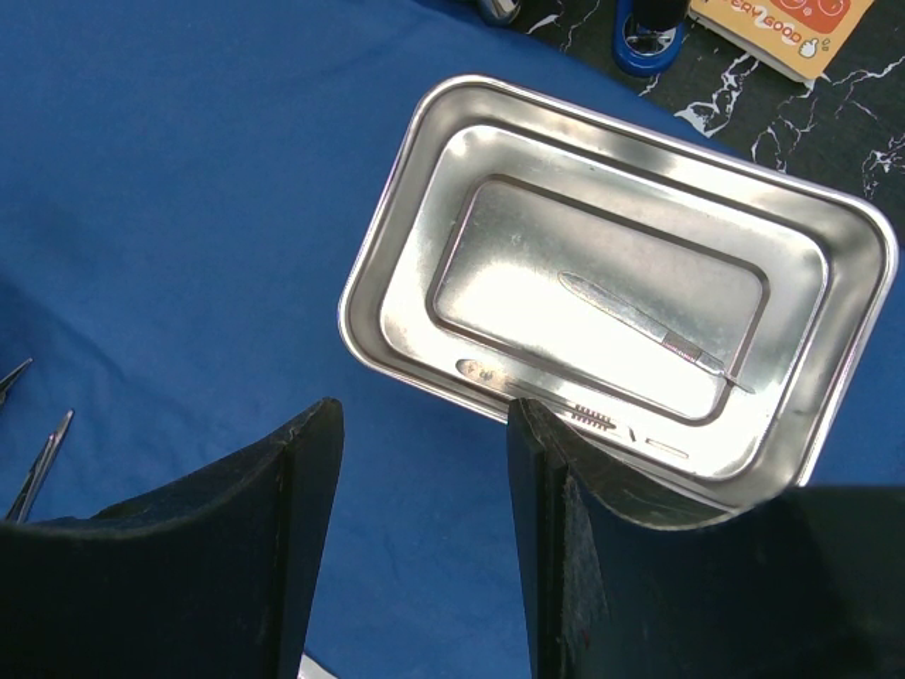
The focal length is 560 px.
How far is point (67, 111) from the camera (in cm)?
36.1
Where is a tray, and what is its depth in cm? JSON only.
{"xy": [563, 255], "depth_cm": 31.4}
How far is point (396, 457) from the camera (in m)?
0.323
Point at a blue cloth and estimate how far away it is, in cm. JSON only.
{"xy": [200, 147], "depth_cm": 34.7}
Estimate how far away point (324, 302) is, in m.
0.333
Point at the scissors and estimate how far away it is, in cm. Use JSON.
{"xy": [20, 509], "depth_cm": 35.9}
